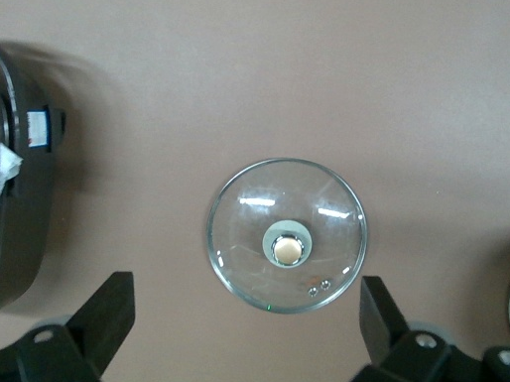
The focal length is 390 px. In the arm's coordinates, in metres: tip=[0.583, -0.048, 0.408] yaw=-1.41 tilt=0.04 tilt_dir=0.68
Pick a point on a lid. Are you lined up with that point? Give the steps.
Lid: at (287, 221)
Spot straight below the gripper: (270, 177)
Gap right in the picture ~ 0.024 m
Gap up in the picture ~ -0.061 m
Picture right, in the arm's axes = (cos(yaw), sin(yaw)) = (cos(-1.41), sin(-1.41)) = (0.160, -0.987)
Picture up, in the arm's axes = (-sin(yaw), cos(yaw)) = (0.987, 0.160)
Move = gap right * picture right + gap up * picture up = 0.024 * (0.160, -0.987) + (-0.061) * (0.987, 0.160) = (-0.056, -0.033) m
Target = tip + move = (0.583, -0.048) + (-0.056, -0.033) = (0.527, -0.081) m
Distance to move = sqrt((-0.056)**2 + (-0.033)**2) = 0.065 m
Lined up (within 0.02 m)? 0.065 >= 0.02, so no
